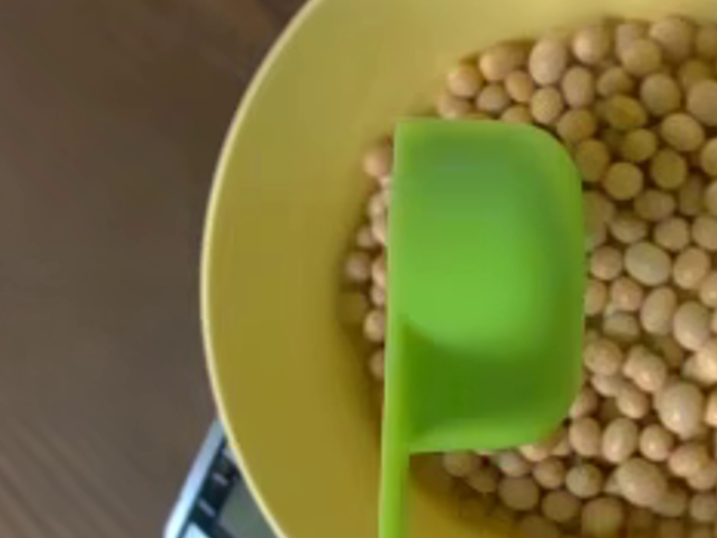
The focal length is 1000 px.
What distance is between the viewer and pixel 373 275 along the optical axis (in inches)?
7.39

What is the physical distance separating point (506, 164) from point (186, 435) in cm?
18.2

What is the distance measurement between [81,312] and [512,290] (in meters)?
0.210

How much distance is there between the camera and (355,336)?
190 millimetres

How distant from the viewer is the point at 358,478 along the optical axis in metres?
0.176

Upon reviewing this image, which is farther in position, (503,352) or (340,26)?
(340,26)

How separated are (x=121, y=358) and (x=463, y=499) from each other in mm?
142

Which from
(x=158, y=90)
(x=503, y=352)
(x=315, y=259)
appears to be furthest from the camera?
(x=158, y=90)

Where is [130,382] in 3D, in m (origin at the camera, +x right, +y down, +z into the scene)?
(-0.066, 0.033, 0.290)

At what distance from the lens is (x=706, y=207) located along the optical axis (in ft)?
0.540

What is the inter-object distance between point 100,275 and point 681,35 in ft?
0.609

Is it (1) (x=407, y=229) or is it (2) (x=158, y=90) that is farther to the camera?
(2) (x=158, y=90)

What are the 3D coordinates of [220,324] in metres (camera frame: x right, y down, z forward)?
(-0.024, 0.010, 0.171)

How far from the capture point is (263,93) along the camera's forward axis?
6.51 inches

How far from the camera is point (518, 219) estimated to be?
0.117m

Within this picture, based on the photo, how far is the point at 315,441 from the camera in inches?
6.93

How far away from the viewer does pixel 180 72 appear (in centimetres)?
27.8

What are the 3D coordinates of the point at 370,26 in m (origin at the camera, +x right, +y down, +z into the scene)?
(0.002, -0.039, 0.165)

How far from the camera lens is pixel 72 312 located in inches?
11.82

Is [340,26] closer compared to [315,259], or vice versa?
[340,26]

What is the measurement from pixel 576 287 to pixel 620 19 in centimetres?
7.2

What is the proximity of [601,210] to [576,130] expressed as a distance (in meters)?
0.014

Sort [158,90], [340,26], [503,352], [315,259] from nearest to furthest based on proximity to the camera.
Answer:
[503,352], [340,26], [315,259], [158,90]
